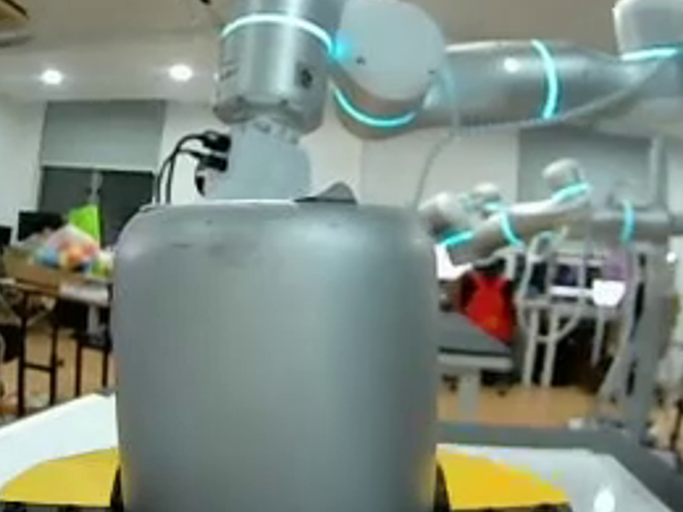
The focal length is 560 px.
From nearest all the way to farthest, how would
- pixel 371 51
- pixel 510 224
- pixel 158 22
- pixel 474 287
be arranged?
pixel 371 51, pixel 510 224, pixel 158 22, pixel 474 287

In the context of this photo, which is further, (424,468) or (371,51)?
(371,51)

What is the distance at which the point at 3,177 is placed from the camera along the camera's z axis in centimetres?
507.6

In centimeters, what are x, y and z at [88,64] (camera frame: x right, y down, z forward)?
(-225.2, -170.4, 439.4)

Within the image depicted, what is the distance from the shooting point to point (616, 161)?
4.83 m

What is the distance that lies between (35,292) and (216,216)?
86.94 inches

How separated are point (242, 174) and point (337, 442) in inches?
15.13

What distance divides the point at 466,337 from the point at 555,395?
282.5 centimetres

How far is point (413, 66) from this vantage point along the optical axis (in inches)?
19.42

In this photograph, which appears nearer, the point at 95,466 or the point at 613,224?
the point at 95,466

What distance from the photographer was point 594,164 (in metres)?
4.85

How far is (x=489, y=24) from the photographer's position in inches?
134.97

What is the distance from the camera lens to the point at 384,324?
7.5cm

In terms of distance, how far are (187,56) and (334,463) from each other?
4.73 meters

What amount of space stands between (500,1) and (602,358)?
2936 mm

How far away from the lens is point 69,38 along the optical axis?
391.2 cm

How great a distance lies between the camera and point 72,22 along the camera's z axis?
3.61 metres

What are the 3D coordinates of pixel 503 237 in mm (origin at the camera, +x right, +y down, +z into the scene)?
(446, -46, 1490)

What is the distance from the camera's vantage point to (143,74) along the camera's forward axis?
466.6 cm

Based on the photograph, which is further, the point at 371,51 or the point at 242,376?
the point at 371,51

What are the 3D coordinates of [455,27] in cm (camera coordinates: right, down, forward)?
(81.1, -155.3, 354.7)

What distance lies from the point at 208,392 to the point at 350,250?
0.03 metres

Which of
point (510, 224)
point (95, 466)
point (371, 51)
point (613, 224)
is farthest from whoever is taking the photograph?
point (613, 224)
